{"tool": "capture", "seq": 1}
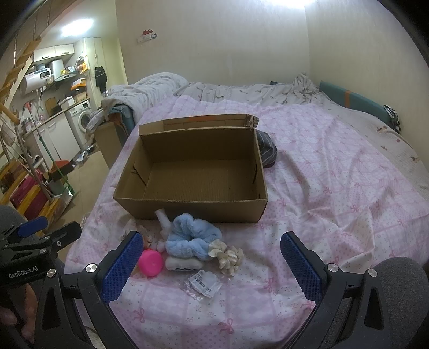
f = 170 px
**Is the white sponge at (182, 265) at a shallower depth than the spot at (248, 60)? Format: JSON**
{"estimate": true}

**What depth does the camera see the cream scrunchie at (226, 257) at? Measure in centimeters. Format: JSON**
{"estimate_cm": 23.1}

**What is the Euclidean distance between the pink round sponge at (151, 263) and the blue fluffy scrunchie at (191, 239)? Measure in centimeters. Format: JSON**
{"estimate_cm": 8.3}

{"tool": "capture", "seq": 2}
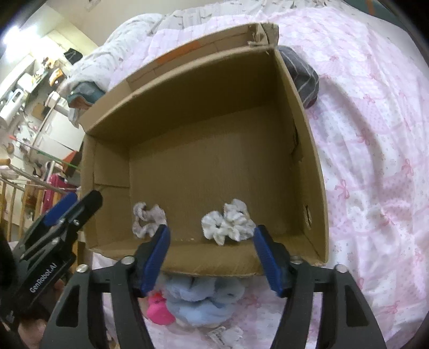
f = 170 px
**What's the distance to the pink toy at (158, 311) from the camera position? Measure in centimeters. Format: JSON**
{"estimate_cm": 16.8}

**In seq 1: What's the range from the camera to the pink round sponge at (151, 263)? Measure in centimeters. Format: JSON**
{"estimate_cm": 24.0}

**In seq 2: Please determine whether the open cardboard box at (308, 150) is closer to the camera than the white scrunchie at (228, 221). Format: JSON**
{"estimate": true}

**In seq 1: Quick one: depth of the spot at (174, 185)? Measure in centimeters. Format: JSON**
{"estimate_cm": 40.2}

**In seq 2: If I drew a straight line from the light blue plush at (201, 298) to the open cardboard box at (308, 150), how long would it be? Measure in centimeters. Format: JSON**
{"estimate_cm": 16.1}

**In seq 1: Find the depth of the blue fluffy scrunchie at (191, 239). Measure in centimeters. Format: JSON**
{"estimate_cm": 25.9}

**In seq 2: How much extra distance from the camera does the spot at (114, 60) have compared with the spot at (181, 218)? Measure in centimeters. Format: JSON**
{"estimate_cm": 18.8}

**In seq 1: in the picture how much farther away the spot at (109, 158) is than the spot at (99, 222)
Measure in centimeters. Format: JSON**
{"estimate_cm": 65.0}

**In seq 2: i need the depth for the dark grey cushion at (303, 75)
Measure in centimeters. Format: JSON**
{"estimate_cm": 16.0}

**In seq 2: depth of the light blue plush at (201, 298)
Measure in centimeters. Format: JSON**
{"estimate_cm": 13.5}

